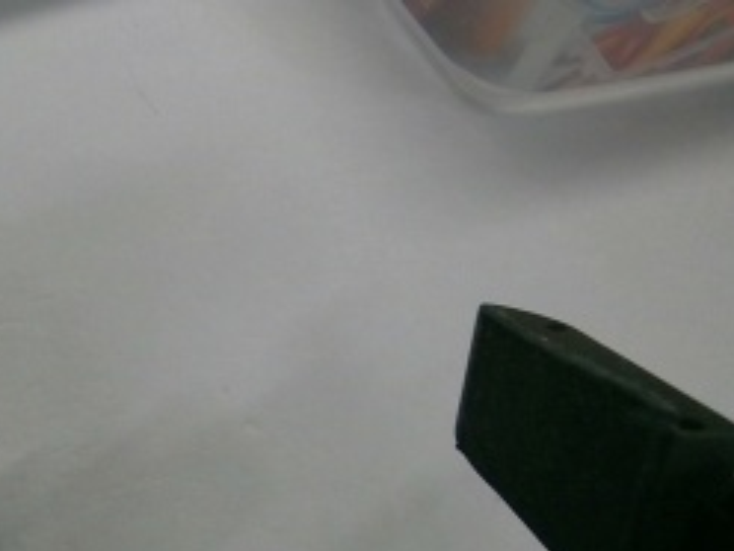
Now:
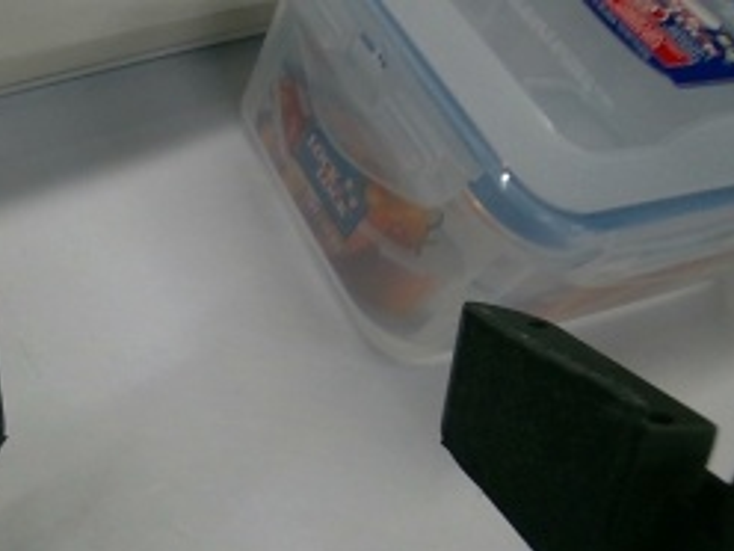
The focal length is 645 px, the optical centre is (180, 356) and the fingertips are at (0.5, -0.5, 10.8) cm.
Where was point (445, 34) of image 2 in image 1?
out of view
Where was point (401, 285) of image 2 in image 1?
[492, 15]
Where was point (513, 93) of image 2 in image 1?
out of view
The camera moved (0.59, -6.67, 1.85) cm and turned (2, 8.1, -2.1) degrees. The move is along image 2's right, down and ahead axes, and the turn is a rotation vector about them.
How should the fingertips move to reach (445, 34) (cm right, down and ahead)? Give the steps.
Same point in image 1: out of view, so can't triangulate
Depth ≈ 15.2 cm
Right of the camera = (x − centre x) × depth ÷ focal length = (445 − 180) × 15.2 ÷ 645 = 6.2 cm
Down from the camera = (y − centre y) × depth ÷ focal length = (34 − 356) × 15.2 ÷ 645 = -7.6 cm
From the fingertips = (right, down, depth) − fingertips = (6.2, -7.6, 15.2) − (0.5, -0.5, 10.8) = (5.7, -7.1, 4.4) cm
Between the fingers? no
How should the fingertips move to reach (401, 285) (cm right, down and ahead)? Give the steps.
Same point in image 1: (492, 15)
Lens distortion: small
With the camera's turn undone = (492, 15) rotated by (-2, -8.1, 2.1) degrees = (393, 70)
Shift in y = 70 − 285 = -215 px
Pixels from centre = 70 − 356 = -286 px
Depth = (focal length × move down − pixels from centre × move ahead) ÷ shift = (645 × (-6.67) − (-286) × 1.85) ÷ (-215) = (-4302.15 − (-529.1)) ÷ (-215) = -3773.05 ÷ (-215) = 17.5 cm
Right of the camera = (x − centre x) × depth ÷ focal length = (401 − 180) × 17.5 ÷ 645 = 6.0 cm
Down from the camera = (y − centre y) × depth ÷ focal length = (285 − 356) × 17.5 ÷ 645 = -1.9 cm
From the fingertips = (right, down, depth) − fingertips = (6.0, -1.9, 17.5) − (0.5, -0.5, 10.8) = (5.5, -1.4, 6.7) cm
Between the fingers? no
